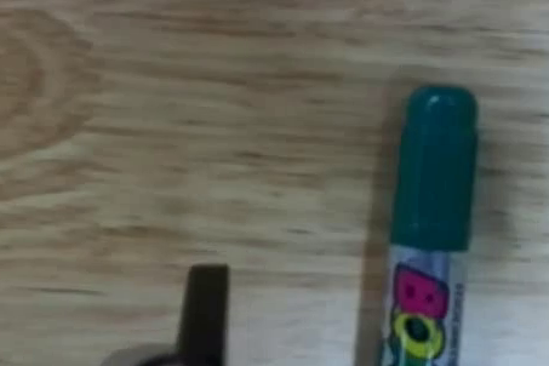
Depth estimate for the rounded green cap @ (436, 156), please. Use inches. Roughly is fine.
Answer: ~7in
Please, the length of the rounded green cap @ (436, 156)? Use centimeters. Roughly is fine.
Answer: ~3cm
